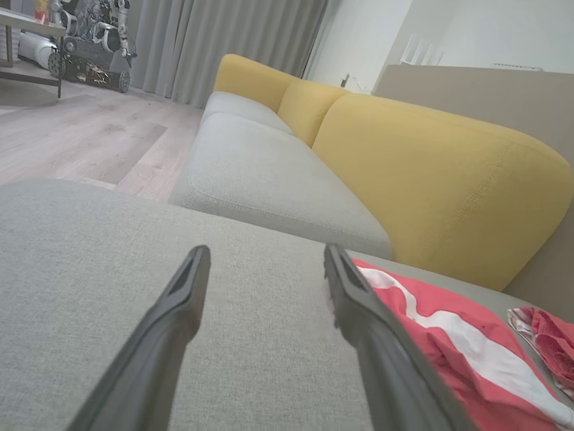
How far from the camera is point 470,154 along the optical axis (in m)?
0.709

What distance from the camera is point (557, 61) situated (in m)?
1.151

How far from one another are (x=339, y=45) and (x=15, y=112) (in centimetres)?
244.3

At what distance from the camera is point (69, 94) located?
6.913 feet

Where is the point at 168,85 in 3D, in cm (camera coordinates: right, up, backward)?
(-138.2, 151.8, -335.3)

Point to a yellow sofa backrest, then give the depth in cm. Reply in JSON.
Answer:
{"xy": [437, 173], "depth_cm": 76.7}

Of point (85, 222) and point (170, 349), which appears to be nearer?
point (170, 349)

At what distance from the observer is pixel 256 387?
0.217 m

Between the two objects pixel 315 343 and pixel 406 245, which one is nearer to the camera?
pixel 315 343

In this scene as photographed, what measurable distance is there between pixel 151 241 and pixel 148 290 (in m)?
0.085

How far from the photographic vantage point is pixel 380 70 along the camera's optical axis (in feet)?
6.050

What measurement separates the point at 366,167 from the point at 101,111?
1.942 m

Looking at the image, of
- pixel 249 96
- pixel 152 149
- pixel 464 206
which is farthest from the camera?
pixel 249 96

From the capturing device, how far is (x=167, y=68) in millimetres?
3280

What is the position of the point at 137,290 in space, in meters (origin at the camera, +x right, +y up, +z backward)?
(-0.138, -0.069, -0.257)

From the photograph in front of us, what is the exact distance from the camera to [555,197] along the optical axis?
27.31 inches

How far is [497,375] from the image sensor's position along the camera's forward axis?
0.885 ft

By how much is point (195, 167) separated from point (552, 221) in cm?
87.7

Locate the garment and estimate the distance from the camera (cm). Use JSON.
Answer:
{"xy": [450, 341], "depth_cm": 27.9}
